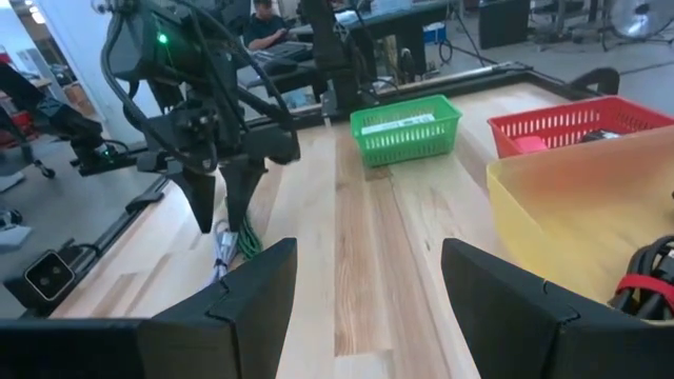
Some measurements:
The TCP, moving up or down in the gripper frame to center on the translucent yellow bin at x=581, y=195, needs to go 6.3 centimeters down.
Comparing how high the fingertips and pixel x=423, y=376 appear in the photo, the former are higher.
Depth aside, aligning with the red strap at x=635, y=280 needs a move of 18.4 centimeters to the right and 7.7 centimeters down.
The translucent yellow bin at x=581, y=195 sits 31.6 centimeters from the gripper's fingertips.
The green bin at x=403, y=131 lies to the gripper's right.
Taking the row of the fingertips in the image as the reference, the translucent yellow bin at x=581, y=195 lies above it.
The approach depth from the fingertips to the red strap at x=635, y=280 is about 9.2 centimeters.
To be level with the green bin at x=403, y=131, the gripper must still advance 37.5 centimeters.
